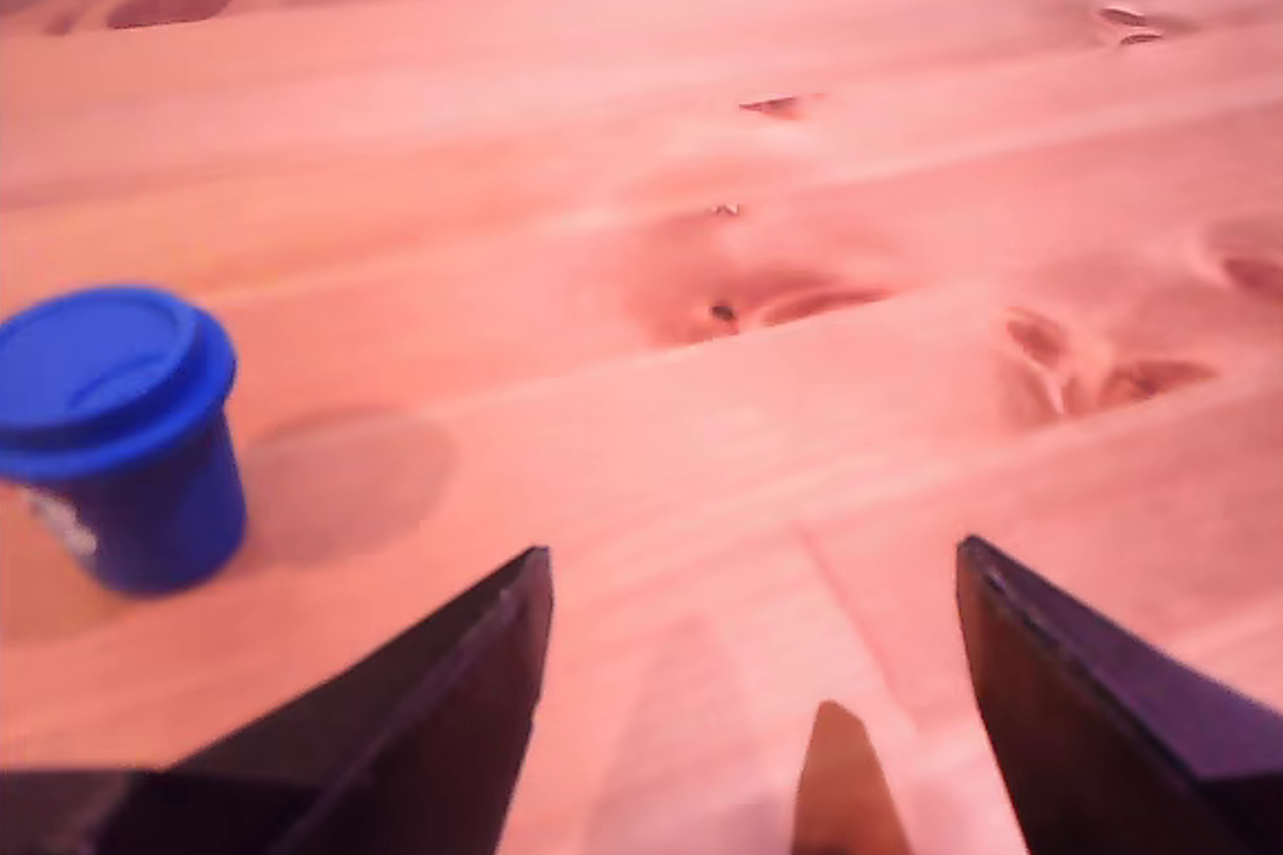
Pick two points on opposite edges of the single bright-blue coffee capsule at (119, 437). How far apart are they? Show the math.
Actual size ≈ 4.6 cm
Edge pixels: (119, 287), (119, 591)
Size in pixels = 591 − 287 = 304 px
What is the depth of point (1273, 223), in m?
0.256
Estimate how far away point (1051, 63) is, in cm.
31.7
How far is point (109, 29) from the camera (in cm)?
29.8
